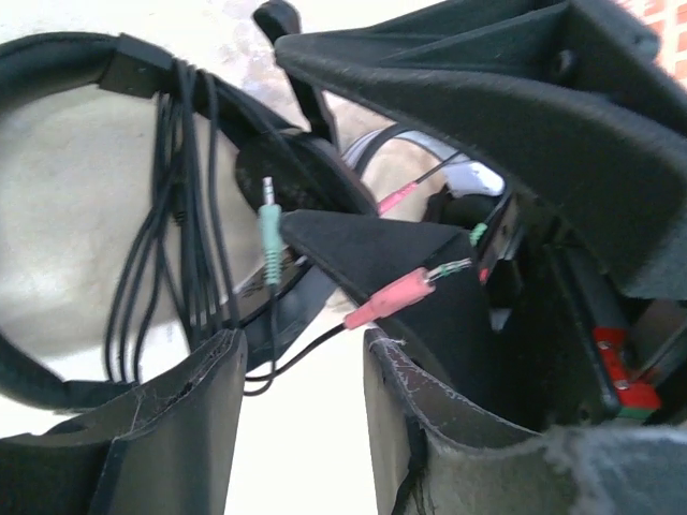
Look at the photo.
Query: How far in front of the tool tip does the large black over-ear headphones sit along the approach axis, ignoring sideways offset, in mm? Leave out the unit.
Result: 90
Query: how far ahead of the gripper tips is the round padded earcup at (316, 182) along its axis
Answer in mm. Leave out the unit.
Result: 94
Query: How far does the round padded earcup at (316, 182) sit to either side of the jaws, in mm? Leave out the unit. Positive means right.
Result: 2
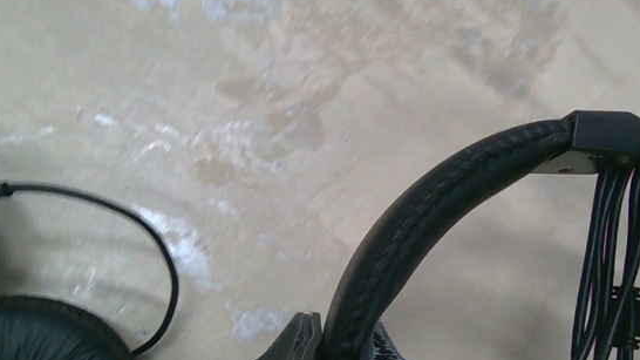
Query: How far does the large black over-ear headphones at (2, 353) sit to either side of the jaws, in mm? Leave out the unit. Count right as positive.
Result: -87
